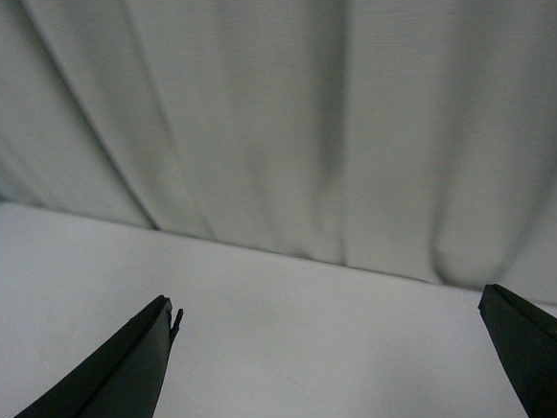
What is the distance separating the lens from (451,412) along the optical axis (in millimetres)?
275

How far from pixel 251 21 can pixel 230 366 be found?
0.265 meters

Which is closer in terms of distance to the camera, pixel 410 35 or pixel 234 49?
pixel 410 35

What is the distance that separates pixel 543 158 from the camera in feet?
0.779

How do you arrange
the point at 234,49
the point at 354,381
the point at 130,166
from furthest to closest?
the point at 130,166, the point at 354,381, the point at 234,49

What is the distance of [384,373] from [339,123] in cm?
20.0

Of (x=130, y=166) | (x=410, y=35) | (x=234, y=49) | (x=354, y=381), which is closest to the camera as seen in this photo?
(x=410, y=35)

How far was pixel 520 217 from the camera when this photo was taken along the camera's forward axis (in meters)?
0.270

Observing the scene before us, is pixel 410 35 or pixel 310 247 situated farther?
pixel 310 247

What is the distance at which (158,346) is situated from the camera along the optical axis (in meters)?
0.089

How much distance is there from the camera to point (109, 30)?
27.6 centimetres

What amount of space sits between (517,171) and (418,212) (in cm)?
7.1

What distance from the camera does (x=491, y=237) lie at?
29.8cm

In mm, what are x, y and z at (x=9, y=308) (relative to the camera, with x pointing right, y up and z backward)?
(-286, -106, -401)

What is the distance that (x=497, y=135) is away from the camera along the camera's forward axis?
0.238m

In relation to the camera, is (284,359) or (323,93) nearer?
(323,93)

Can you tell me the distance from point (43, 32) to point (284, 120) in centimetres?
18.8

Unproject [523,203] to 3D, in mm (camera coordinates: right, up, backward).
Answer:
(171, 4, -264)

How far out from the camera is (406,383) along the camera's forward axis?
0.294 meters

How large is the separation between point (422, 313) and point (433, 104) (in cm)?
19.5

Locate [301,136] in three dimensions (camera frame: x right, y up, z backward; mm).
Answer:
(17, 53, -281)

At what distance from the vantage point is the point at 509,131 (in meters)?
0.235

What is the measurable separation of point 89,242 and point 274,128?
0.310m
